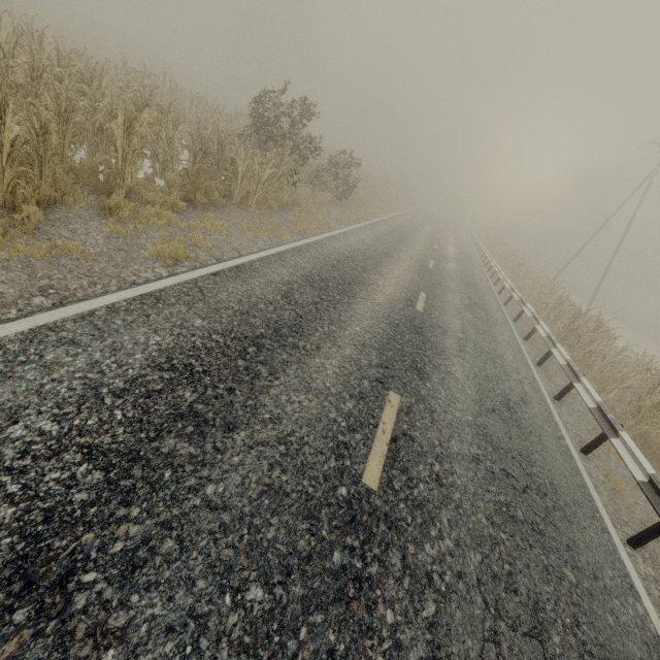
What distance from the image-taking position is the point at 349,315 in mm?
6328

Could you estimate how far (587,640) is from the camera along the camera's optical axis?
303 centimetres

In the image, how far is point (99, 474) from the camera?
234 centimetres

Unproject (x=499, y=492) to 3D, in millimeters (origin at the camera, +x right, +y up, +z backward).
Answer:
(2116, -2026, -4117)

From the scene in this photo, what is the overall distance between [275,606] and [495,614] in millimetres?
1967

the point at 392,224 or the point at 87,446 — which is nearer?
the point at 87,446

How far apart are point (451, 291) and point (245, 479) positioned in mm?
10683

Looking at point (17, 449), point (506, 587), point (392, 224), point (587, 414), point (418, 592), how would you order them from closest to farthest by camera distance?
point (17, 449)
point (418, 592)
point (506, 587)
point (587, 414)
point (392, 224)

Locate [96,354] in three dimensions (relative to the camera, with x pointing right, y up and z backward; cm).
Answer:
(-226, -23, -319)

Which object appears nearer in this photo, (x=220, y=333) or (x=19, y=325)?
(x=19, y=325)

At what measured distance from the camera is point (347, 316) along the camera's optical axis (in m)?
6.25

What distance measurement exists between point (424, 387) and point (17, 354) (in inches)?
196

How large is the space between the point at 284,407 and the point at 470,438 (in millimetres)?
2880

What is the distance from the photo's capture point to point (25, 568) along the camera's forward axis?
1814mm

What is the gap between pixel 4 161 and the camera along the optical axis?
4512mm

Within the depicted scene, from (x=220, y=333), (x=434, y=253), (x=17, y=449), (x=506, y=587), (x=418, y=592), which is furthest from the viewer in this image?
(x=434, y=253)

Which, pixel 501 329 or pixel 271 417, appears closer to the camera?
pixel 271 417

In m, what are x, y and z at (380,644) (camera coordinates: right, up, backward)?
(0.34, -2.14, -2.24)

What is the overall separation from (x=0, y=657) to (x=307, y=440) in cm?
230

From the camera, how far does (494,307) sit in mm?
13258

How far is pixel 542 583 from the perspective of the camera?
130 inches
